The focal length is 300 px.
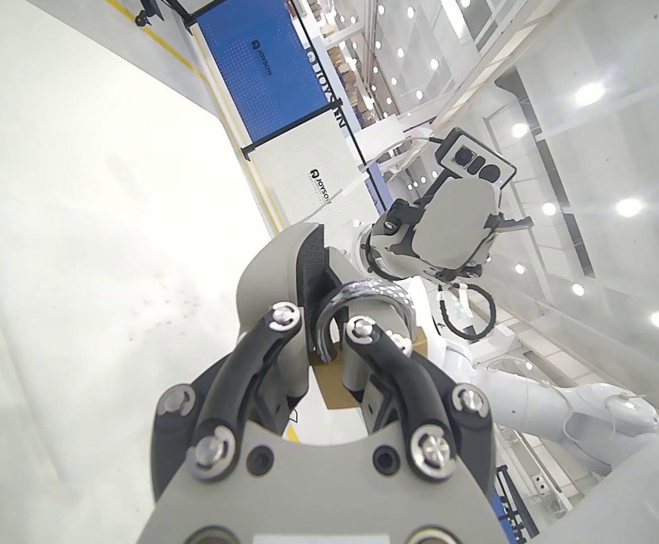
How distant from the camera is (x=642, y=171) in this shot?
113.22 inches

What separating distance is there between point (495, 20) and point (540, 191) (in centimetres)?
249.9

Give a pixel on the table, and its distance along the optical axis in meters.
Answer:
(66, 204), 0.247 meters

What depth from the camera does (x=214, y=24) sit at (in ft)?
9.43

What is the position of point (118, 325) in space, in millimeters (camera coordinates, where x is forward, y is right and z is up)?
(262, -186, -48)

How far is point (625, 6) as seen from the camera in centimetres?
222.3

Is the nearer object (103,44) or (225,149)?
(225,149)

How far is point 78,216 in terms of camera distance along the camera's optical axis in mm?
257

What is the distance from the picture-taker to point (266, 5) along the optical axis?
109.99 inches

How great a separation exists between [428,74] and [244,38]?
4.14 meters

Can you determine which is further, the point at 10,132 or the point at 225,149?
the point at 225,149

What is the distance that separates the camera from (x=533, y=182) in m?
4.53

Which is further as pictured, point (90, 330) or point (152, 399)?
point (152, 399)

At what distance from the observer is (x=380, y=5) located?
216.61 inches

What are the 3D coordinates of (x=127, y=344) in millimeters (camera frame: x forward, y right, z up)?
(265, -179, -64)

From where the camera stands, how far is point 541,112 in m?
3.72

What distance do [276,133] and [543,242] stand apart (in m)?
4.60

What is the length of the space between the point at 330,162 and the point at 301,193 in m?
0.46
